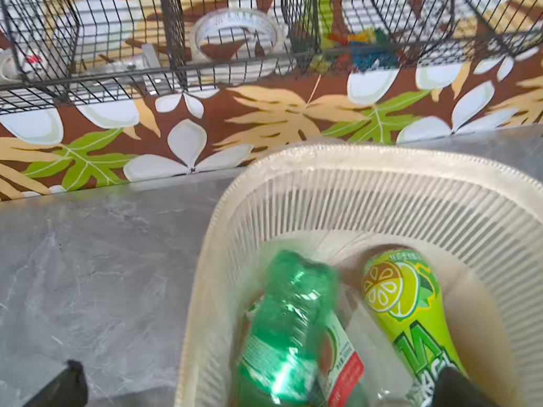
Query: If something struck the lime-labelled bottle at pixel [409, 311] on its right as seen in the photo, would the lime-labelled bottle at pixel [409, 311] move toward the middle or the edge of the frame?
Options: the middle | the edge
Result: the middle
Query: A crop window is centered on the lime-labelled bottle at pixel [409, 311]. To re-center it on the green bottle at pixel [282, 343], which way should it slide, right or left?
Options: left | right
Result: left
